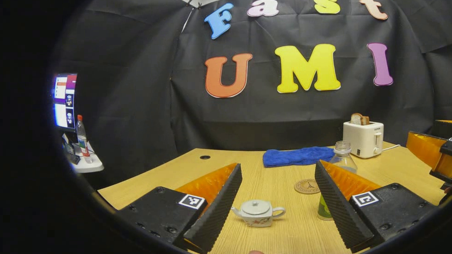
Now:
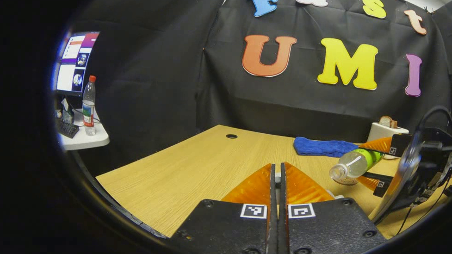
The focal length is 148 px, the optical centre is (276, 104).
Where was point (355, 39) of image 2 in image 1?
[310, 41]
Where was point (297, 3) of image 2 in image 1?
[249, 18]
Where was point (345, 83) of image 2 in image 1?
[306, 88]
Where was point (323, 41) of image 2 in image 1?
[276, 51]
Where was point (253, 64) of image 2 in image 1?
[215, 87]
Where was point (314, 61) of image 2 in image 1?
[271, 72]
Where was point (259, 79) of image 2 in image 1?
[223, 101]
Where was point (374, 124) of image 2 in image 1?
[345, 124]
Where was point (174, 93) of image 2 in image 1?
[151, 124]
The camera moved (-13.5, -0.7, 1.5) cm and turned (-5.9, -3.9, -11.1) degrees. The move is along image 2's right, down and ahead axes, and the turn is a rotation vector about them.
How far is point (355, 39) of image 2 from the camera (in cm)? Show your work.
Same point in image 1: (310, 41)
Lens distortion: too large to triangulate
Depth ≈ 71.0 cm
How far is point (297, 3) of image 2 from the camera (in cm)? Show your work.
Same point in image 1: (249, 18)
Lens distortion: too large to triangulate
Depth ≈ 79.2 cm
